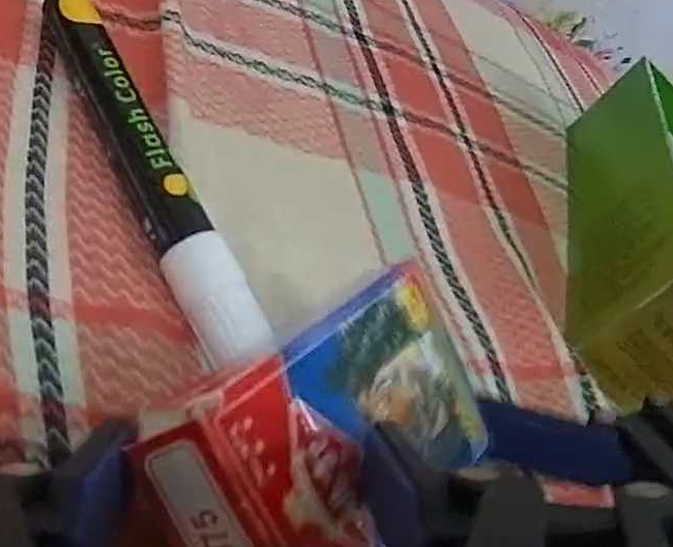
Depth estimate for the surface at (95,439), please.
13 centimeters.
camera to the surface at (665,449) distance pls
19 centimeters.
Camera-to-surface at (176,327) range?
19 centimeters.
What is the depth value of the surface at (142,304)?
18 centimeters.
